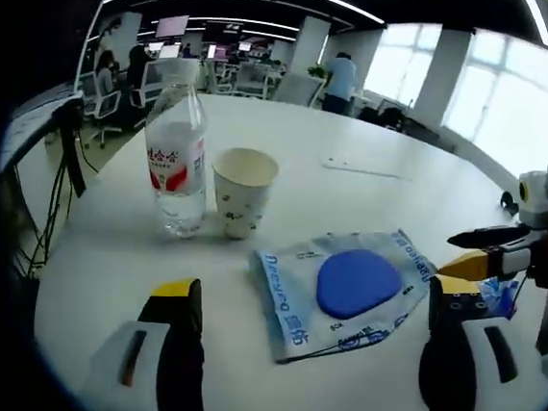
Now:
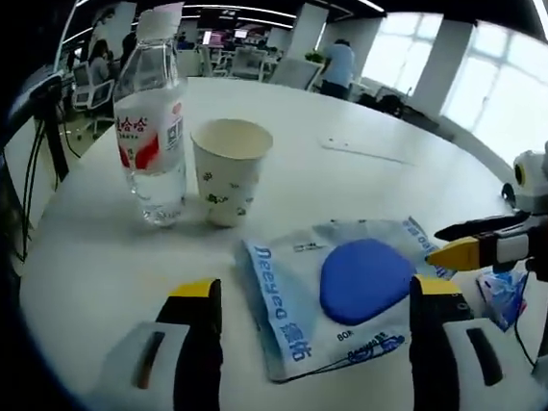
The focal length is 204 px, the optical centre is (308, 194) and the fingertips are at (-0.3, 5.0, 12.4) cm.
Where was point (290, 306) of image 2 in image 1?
[292, 302]
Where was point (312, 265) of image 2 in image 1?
[311, 270]
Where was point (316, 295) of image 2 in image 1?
[313, 293]
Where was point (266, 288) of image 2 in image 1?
[273, 287]
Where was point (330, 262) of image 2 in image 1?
[325, 268]
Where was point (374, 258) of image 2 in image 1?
[364, 265]
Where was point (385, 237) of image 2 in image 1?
[375, 247]
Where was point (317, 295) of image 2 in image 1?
[314, 293]
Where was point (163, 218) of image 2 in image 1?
[185, 230]
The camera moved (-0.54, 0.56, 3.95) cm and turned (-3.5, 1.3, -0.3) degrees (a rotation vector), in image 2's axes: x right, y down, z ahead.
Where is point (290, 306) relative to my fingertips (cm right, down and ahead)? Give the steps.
Match in image 1: (292, 302)
Lens distortion: large, but it mostly cancels out here
Corrected for the turn = (292, 302) rotated by (3.5, -1.3, 0.3) degrees = (287, 287)
Disparity in y = 287 − 306 = -19 px
Pixels from centre = 287 − 194 = 93 px
Depth = (focal length × move down − pixels from centre × move ahead) / disparity = (204 × 0.56 − 93 × 3.95) / (-19) = (114.24 − 367.35) / (-19) = -253.11 / (-19) = 13.3 cm
Right of the camera ≈ -1.3 cm
Down from the camera ≈ 8.2 cm
Offset = (right, down, depth) − fingertips = (-1.3, 8.2, 13.3) − (-0.3, 5.0, 12.4) = (-1.0, 3.2, 0.9) cm
Would closing now pinch that exact spot? no
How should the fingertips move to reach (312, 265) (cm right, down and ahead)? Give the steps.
Match in image 1: (311, 270)
Lens distortion: too large to triangulate
Estimated depth ≈ 16.4 cm
Right of the camera ≈ 0.4 cm
Down from the camera ≈ 5.9 cm
Offset = (right, down, depth) − fingertips = (0.4, 5.9, 16.4) − (-0.3, 5.0, 12.4) = (0.7, 0.9, 4.0) cm
Would closing now pinch that exact spot? no
